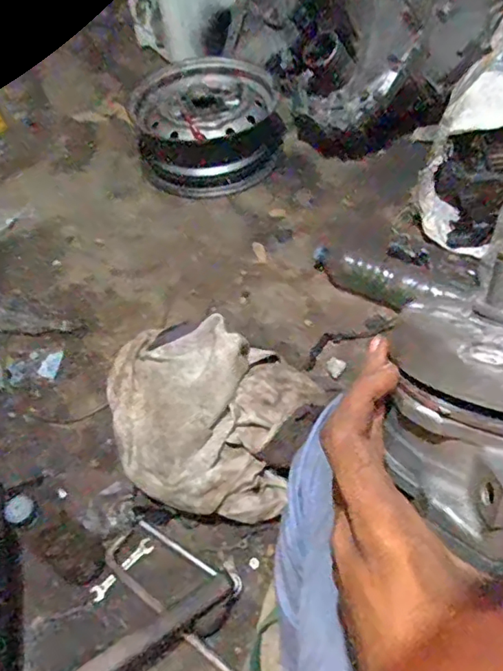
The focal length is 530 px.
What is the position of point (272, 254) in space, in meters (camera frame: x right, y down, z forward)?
(0.044, -0.173, 1.127)

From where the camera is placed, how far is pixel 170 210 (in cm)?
123.6

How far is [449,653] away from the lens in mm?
193

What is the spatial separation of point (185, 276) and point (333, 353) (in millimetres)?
366

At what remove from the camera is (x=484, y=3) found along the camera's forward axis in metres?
1.16

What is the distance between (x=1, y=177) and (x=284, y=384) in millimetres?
959

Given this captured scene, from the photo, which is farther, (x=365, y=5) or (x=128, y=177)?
(x=128, y=177)

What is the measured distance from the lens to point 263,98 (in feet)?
4.11

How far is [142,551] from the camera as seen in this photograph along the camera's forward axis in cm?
77.1

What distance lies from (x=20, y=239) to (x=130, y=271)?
0.26m

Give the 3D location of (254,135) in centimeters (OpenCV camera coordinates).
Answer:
(0.7, -44.7, 118.7)

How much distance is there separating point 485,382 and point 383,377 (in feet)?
0.15

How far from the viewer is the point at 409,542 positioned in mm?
205

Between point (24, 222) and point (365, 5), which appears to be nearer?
point (365, 5)

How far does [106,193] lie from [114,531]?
82.6 cm

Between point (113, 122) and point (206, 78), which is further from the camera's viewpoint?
point (113, 122)

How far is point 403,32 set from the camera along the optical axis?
1088mm

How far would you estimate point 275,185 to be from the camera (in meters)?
1.20

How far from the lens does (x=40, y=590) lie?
0.73 m

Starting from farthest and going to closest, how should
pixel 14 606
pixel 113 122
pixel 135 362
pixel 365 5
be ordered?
1. pixel 113 122
2. pixel 365 5
3. pixel 135 362
4. pixel 14 606

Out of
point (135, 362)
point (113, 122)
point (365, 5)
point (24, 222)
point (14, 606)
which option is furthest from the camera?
point (113, 122)

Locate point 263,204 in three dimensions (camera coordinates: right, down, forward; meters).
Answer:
(0.027, -0.294, 1.193)

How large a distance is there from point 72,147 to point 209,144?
0.45 m
